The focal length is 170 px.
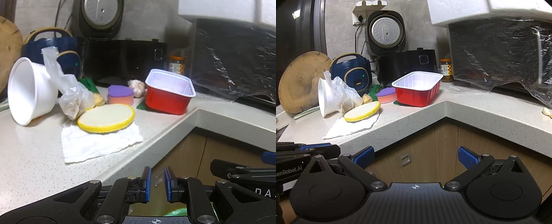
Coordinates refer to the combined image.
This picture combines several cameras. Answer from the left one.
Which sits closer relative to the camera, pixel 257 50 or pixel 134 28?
pixel 257 50

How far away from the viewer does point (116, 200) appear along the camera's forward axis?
0.07m

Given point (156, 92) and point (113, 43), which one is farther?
point (113, 43)

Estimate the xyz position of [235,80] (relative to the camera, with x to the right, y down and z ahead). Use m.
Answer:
(0.327, -0.114, 0.505)

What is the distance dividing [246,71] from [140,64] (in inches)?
13.94

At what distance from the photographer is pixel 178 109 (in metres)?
0.39

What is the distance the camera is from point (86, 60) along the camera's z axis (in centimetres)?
64.9

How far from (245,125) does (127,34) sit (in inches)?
30.34

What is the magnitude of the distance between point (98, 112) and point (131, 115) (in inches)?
2.75

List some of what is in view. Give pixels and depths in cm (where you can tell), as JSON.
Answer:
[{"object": "crumpled clear plastic bag", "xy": [70, 94]}, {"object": "tipped white foam cup", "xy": [29, 92], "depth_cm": 36.6}, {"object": "empty red tray", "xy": [168, 96], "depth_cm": 37.6}, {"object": "white paper napkin", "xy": [100, 141], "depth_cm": 27.5}]

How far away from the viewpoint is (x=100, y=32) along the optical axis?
0.73 meters

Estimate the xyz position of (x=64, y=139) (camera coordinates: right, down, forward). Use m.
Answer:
(-0.130, 0.046, 0.280)

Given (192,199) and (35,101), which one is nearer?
(192,199)

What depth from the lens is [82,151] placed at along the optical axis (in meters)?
0.25

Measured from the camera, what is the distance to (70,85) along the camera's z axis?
11.62 inches

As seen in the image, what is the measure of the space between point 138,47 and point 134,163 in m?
0.41

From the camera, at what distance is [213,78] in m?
0.56

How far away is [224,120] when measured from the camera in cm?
40.4
